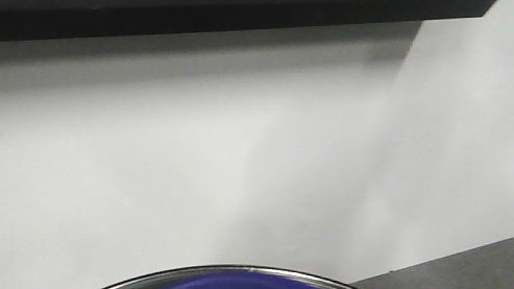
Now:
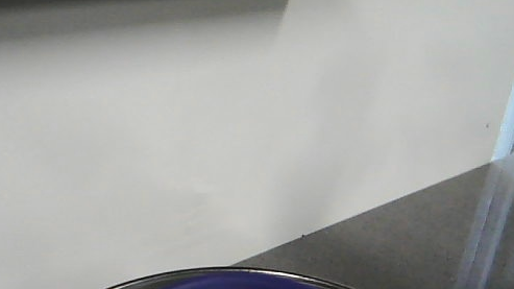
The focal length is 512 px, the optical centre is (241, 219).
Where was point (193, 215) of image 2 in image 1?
[294, 241]
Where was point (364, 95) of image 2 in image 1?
[465, 144]
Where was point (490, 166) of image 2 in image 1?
out of view
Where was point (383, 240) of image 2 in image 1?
[470, 284]
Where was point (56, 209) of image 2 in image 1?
[184, 225]
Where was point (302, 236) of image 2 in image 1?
[391, 271]
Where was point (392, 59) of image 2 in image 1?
[496, 113]
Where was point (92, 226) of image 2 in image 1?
[209, 243]
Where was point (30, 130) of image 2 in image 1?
[175, 157]
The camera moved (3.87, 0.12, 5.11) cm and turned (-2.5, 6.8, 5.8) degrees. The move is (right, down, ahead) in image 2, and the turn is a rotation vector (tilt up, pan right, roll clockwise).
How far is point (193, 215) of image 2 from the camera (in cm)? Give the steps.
Match in image 1: (294, 241)
Lens distortion: small
Without the rotation = (294, 241) rotated by (2.5, -6.8, -5.8) degrees = (234, 216)
Shift in x = 234 - 193 = 41 px
Pixels from centre = 234 - 241 = -7 px
Depth = (focal length × move right - pixels from centre × move ahead) / shift = (512 × 3.87 - (-7) × 5.11) / 41 = (1981.44 - (-35.77)) / 41 = 2017.21 / 41 = 49.2 cm
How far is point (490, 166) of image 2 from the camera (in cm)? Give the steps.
Match in image 1: out of view, so can't triangulate
Depth by eye ≈ 76.4 cm
